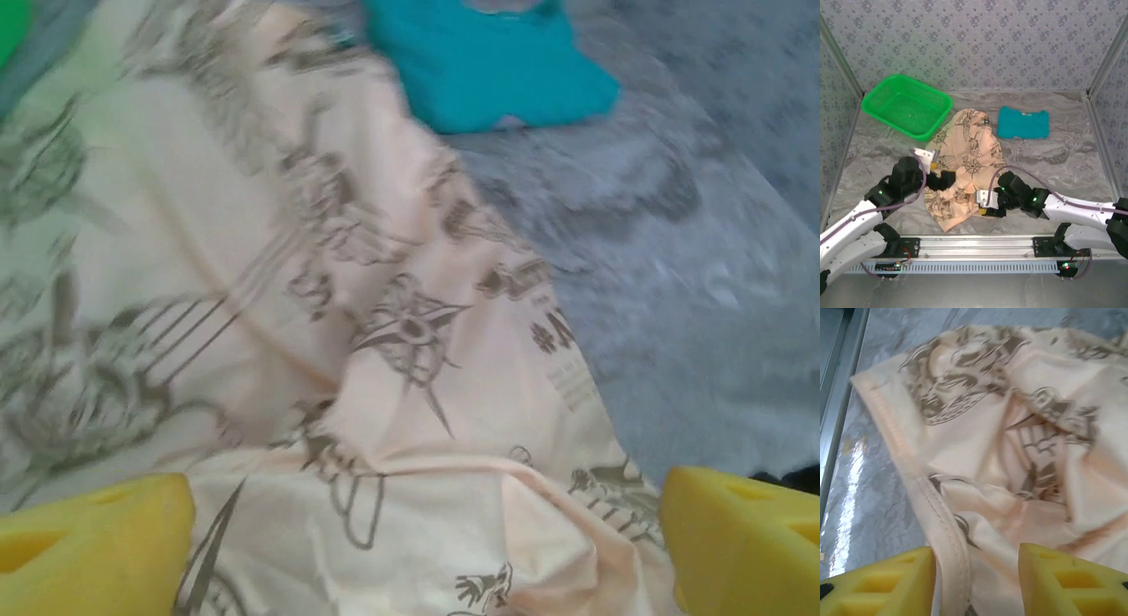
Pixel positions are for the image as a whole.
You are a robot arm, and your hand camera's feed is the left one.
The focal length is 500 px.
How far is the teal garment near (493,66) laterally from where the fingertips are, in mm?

60 to the right

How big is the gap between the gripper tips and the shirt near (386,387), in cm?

14.0

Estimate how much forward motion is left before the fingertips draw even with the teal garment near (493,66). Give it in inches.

15.9

